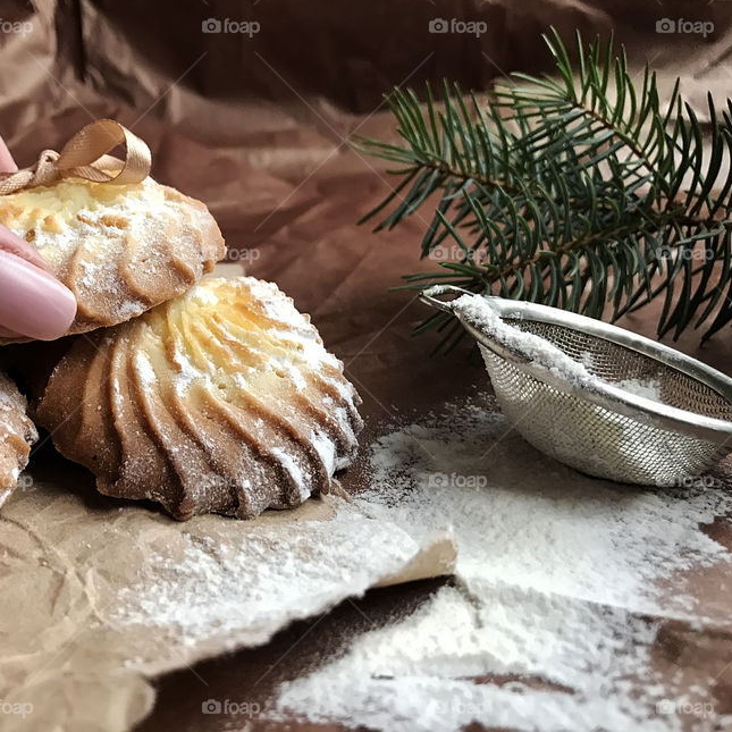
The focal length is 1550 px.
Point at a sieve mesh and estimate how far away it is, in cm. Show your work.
Position in the image: (605, 426)
Edge pixels: (489, 371), (728, 451)
Size in the image = sqrt((728 - 489)^2 + (451 - 371)^2) = 252 px
True size ≈ 3.9 cm
Depth = focal length * true size / size in the image = 1550 * 3.9 / 252 = 24.0 cm
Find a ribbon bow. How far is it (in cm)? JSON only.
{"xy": [75, 162], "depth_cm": 24.4}
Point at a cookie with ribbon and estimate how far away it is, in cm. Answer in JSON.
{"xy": [86, 235], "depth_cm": 23.4}
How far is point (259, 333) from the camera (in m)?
0.245
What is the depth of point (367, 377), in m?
0.281
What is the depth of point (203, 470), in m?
0.231
